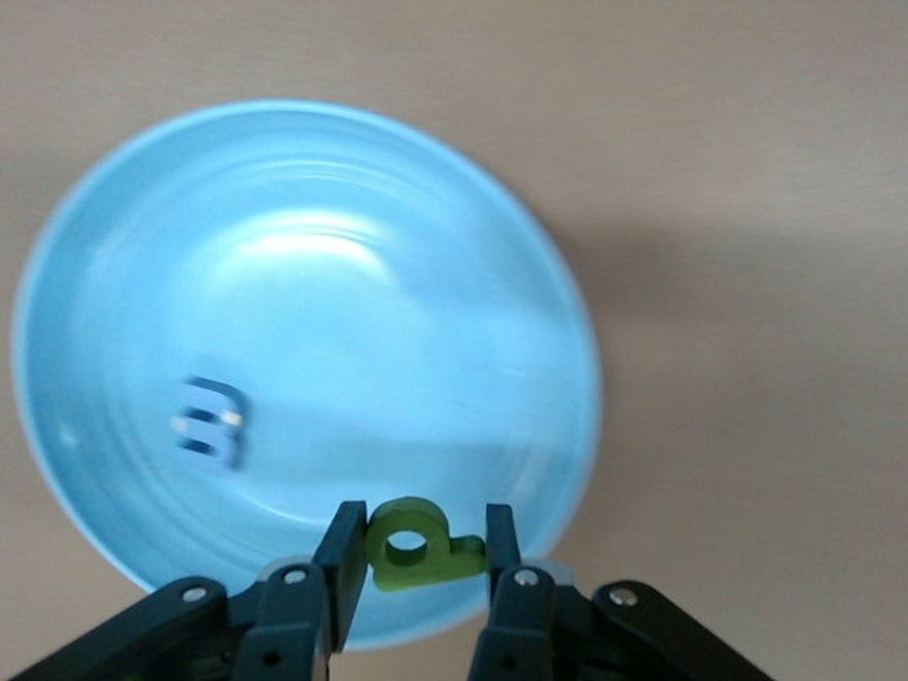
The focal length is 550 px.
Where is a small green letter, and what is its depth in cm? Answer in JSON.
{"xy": [409, 558], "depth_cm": 15.2}
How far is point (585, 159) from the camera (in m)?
0.19
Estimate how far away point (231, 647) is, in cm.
10.5
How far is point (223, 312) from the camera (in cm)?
20.4
